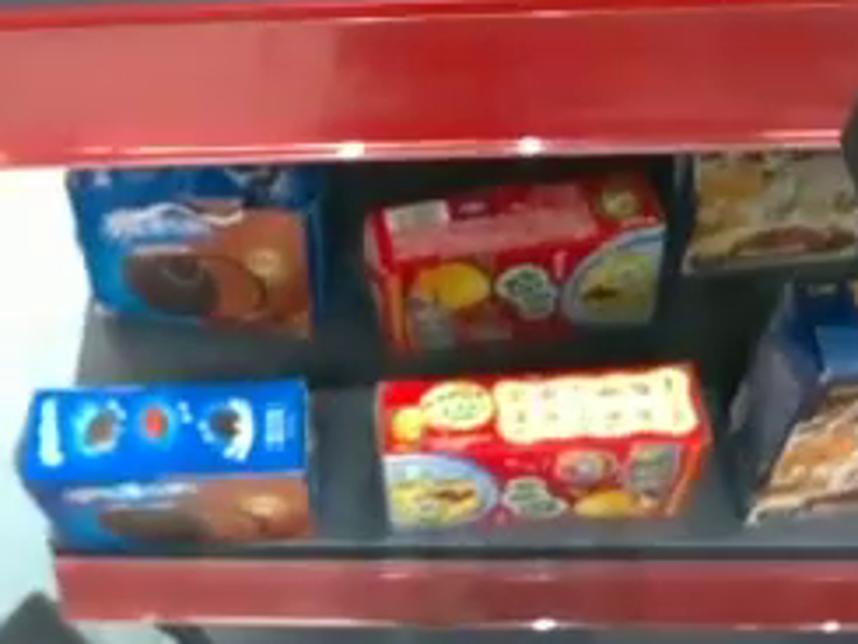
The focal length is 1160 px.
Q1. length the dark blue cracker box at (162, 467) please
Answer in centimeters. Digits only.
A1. 13.9

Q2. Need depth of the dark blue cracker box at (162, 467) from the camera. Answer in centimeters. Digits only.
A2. 54.0

